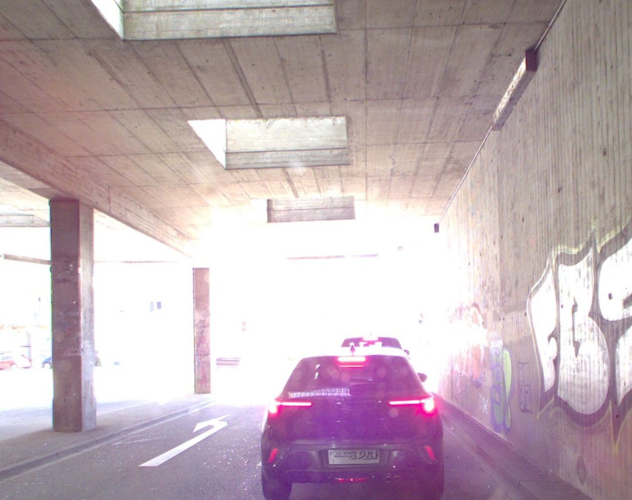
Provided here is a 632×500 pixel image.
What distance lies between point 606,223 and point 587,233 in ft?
1.19

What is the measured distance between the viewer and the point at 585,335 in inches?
168

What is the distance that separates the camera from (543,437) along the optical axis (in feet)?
16.8

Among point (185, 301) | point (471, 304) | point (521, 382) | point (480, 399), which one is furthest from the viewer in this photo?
point (185, 301)

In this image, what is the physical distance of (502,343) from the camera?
6966 millimetres

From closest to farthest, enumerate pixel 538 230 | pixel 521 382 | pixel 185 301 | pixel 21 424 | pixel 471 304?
1. pixel 538 230
2. pixel 521 382
3. pixel 471 304
4. pixel 21 424
5. pixel 185 301

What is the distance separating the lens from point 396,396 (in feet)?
13.8

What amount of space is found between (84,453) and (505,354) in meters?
6.46

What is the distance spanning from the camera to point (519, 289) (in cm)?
631

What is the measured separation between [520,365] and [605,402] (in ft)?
8.02

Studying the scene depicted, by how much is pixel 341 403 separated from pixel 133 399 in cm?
1293

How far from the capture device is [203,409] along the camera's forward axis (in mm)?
12037

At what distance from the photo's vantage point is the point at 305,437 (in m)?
4.13

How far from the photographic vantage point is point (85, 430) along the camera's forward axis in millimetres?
8661

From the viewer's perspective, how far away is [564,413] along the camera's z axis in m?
4.59

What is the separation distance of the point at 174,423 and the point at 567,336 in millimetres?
7980

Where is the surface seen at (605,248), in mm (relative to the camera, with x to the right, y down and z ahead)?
(2502, -11, 3997)

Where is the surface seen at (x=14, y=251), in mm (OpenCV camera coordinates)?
(-9713, 248, 17424)

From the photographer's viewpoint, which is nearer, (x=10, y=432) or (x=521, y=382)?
(x=521, y=382)

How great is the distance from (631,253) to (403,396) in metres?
2.19

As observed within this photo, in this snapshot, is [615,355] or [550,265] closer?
[615,355]

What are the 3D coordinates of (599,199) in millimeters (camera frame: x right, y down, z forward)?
(2488, -425, 4150)

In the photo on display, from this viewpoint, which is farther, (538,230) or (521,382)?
(521,382)
